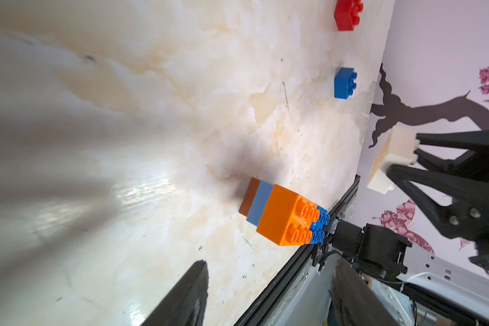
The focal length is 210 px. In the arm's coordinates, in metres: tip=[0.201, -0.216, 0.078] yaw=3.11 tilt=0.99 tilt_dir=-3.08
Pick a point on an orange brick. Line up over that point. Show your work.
Orange brick: at (289, 214)
Spot straight below the gripper: (179, 219)
Error right in the picture ≈ 0.037 m
Error up in the picture ≈ 0.002 m
Picture right, in the arm's axes = (cos(yaw), sin(yaw)) = (cos(3.11), sin(3.11)) = (-1.000, 0.032)
Picture up, in the arm's axes = (-sin(yaw), cos(yaw)) = (-0.032, -1.000)
Move = error right × picture right + error up × picture up = 0.037 × (-1.000, 0.032) + 0.002 × (-0.032, -1.000) = (-0.037, -0.001) m
New position = tip + move = (0.201, -0.216) + (-0.037, -0.001) = (0.164, -0.217) m
Distance to move = √((-0.037)² + (-0.001)²) = 0.037 m
Lined up before the move (within 0.02 m)? 0.037 ≥ 0.02, so no
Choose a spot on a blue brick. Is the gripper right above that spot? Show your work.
Blue brick: at (344, 85)
Spot straight below the gripper: (179, 219)
Error right in the picture ≈ 0.262 m
Error up in the picture ≈ 0.052 m
Picture right, in the arm's axes = (cos(yaw), sin(yaw)) = (cos(3.11), sin(3.11)) = (-1.000, 0.032)
Picture up, in the arm's axes = (-sin(yaw), cos(yaw)) = (-0.032, -1.000)
Move = error right × picture right + error up × picture up = 0.262 × (-1.000, 0.032) + 0.052 × (-0.032, -1.000) = (-0.264, -0.044) m
New position = tip + move = (0.201, -0.216) + (-0.264, -0.044) = (-0.063, -0.260) m
Distance to move = √((-0.264)² + (-0.044)²) = 0.268 m
Lined up (within 0.02 m)? 0.268 ≥ 0.02, so no
